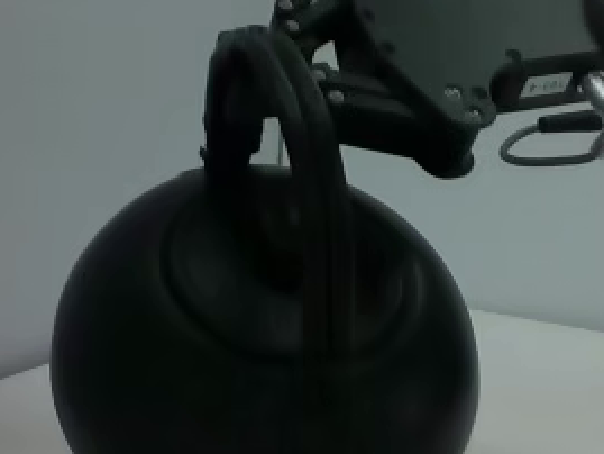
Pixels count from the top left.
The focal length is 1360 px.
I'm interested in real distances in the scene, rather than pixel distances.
Going straight from the spot at pixel <416, 306> to the spot at pixel <387, 344> covers 1.7 centimeters.
Of the spot at pixel <245, 207> and the spot at pixel <23, 268>, the lower depth value goes to the spot at pixel <245, 207>.
The picture puts the spot at pixel <387, 344> at a depth of 36.4 centimeters.
Seen from the camera, the spot at pixel <66, 189> lies at a depth of 75.9 centimeters.
Measured from the camera, the spot at pixel <510, 264> sits behind the spot at pixel <358, 369> by 59.0 centimeters.
